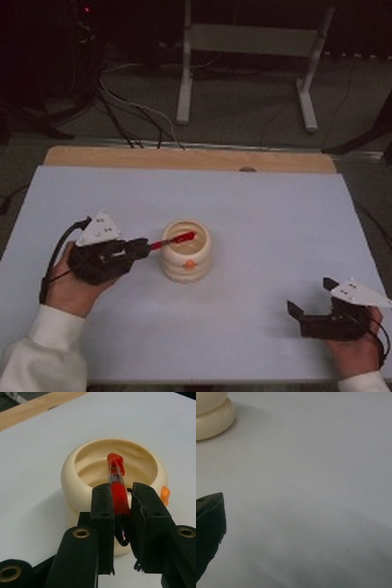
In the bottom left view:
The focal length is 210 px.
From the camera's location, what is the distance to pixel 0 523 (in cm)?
26.2

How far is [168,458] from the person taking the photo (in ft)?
1.18

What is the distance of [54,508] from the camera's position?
11.05 inches

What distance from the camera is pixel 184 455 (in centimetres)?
36.5

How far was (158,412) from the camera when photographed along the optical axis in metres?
0.46

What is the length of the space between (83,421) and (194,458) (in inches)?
8.85

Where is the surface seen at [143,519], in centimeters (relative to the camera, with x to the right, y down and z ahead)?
(1.8, 1.1, 8.0)

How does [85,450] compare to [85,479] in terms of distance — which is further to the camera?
[85,479]

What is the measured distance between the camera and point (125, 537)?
0.09 meters

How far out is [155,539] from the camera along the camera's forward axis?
0.08 meters

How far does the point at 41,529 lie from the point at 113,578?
10.6 cm

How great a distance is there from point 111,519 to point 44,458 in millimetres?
291

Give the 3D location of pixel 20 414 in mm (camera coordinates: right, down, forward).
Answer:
(-174, -170, 468)

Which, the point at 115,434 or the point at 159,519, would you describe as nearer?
the point at 159,519

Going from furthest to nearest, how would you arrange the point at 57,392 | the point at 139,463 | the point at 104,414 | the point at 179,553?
the point at 57,392
the point at 104,414
the point at 139,463
the point at 179,553

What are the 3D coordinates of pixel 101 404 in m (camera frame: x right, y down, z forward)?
(0.008, -0.193, 0.472)

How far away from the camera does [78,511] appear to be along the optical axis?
7.31 inches

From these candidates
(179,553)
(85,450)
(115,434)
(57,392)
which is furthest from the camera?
(57,392)

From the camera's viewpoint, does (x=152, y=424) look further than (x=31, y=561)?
Yes

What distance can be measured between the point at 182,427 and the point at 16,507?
35.3 centimetres

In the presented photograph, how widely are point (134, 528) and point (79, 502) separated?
0.309 feet

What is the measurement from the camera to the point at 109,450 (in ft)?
0.77

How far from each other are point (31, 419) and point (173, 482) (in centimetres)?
30.4
